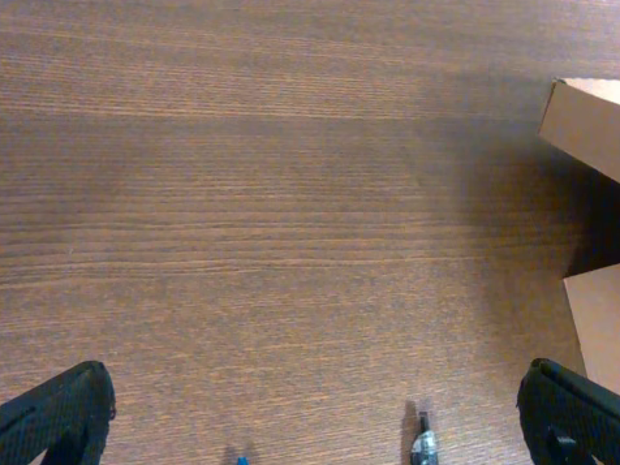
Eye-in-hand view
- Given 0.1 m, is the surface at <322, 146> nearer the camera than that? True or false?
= false
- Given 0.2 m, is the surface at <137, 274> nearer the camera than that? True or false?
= false
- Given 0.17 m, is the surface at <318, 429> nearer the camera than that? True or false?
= false
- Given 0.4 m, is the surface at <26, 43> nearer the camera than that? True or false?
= true
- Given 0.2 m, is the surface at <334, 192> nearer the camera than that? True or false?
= false
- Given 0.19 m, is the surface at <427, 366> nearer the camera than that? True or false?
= false
